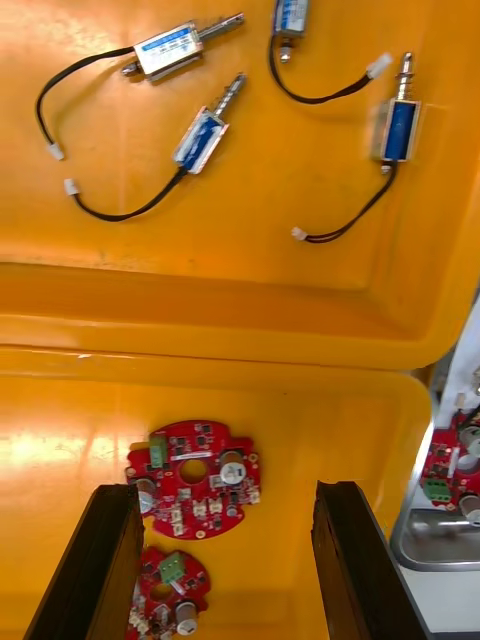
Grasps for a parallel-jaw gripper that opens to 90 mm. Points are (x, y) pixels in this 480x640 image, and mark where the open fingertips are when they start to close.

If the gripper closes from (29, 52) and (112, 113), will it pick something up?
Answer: Yes

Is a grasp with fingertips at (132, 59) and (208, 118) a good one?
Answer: No

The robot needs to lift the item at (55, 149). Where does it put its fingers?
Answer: [[42, 62], [95, 108]]

